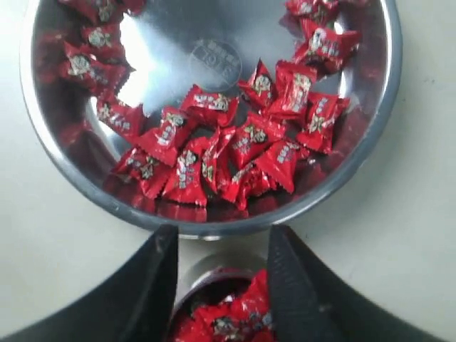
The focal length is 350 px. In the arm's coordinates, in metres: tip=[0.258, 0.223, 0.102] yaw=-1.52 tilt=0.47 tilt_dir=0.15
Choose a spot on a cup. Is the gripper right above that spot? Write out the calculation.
Cup: at (207, 286)
Spot straight below the gripper: (230, 228)
Offset right in the image ≈ -0.009 m
Offset up in the image ≈ -0.022 m
Image right, in the arm's axes = (cos(yaw), sin(yaw)) = (cos(-1.52), sin(-1.52)) = (0.051, -0.999)
Image up, in the arm's axes = (-sin(yaw), cos(yaw)) = (0.999, 0.051)
Move = offset right * image right + offset up * image up = -0.009 * (0.051, -0.999) + (-0.022) * (0.999, 0.051) = (-0.022, 0.008) m
New position = tip + move = (0.258, 0.223) + (-0.022, 0.008) = (0.236, 0.231) m
Length of the move = sqrt((-0.022)^2 + 0.008^2) = 0.023 m
Lined up (within 0.02 m)? 0.023 >= 0.02, so no
